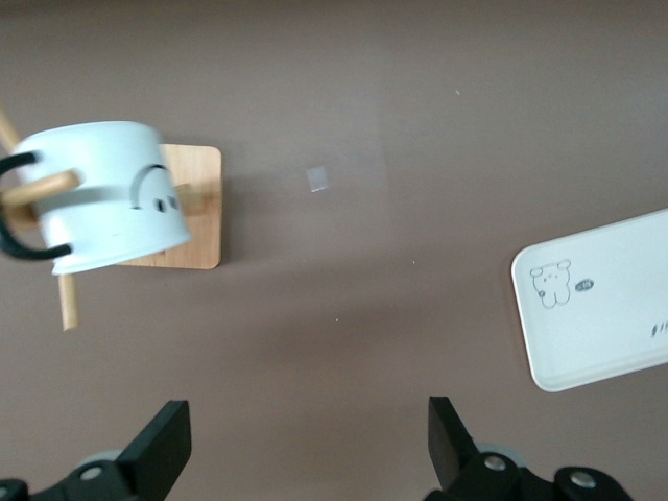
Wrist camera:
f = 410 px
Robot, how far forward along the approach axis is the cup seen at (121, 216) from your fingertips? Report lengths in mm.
104 mm
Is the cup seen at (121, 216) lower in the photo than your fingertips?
no
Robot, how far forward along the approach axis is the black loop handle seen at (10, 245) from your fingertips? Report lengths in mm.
69 mm
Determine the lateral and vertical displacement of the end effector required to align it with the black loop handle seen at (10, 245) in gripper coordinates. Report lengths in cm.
17.5 cm to the left; 6.2 cm up
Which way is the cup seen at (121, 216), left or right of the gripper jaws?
left
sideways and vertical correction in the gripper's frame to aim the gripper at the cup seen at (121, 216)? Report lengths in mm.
130 mm to the left; 78 mm up
